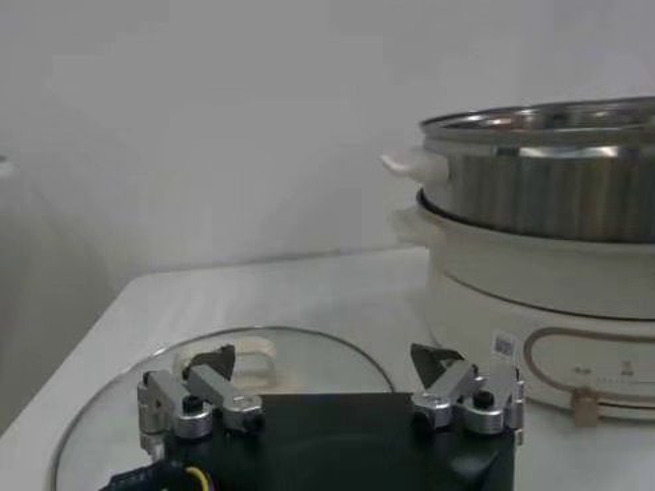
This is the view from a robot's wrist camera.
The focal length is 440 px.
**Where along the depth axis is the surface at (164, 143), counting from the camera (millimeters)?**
651 millimeters from the camera.

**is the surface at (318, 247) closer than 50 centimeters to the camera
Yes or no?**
no

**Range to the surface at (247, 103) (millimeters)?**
It's 644 millimeters away.

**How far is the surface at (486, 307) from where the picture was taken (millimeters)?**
361 millimeters or so.

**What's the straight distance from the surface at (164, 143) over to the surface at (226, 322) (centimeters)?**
Approximately 30 centimeters.

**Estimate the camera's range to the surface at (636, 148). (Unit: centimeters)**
27 centimeters or so.

